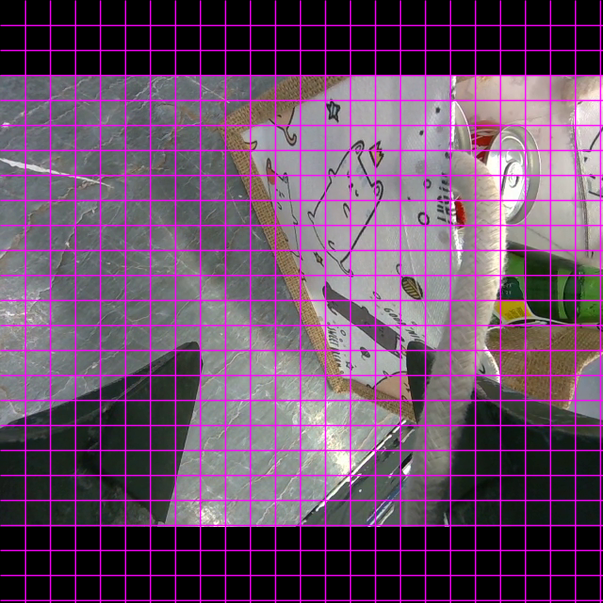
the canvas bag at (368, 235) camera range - 0.165 metres
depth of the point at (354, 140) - 0.150 metres
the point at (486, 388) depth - 0.095 metres
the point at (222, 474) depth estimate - 0.262 metres
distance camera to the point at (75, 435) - 0.069 metres
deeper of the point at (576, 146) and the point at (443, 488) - the point at (576, 146)
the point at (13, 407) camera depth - 0.193 metres
